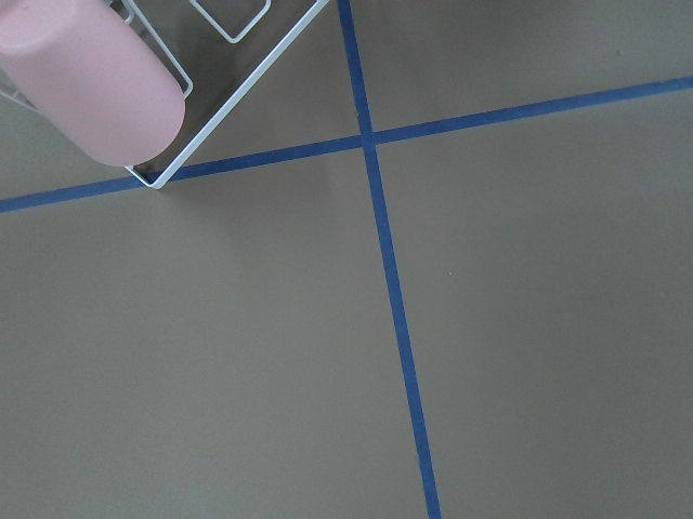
From the viewpoint of this photo, pixel x=472, y=368 is 39.5 cm away.
Seen from the camera, pixel x=264, y=495 lies at a depth of 39.7 cm.
The distance from the camera to pixel x=636, y=287 is 39.3 cm.
Between pixel x=206, y=36 and pixel x=11, y=223, the distance is 21.5 cm.
In this image, the depth of pixel x=447, y=372 is roughly 39.5 cm.
Looking through the camera, pixel x=206, y=36 is about 39.6 cm away.
Seen from the camera, pixel x=526, y=389 lies at a depth of 39.4 cm.
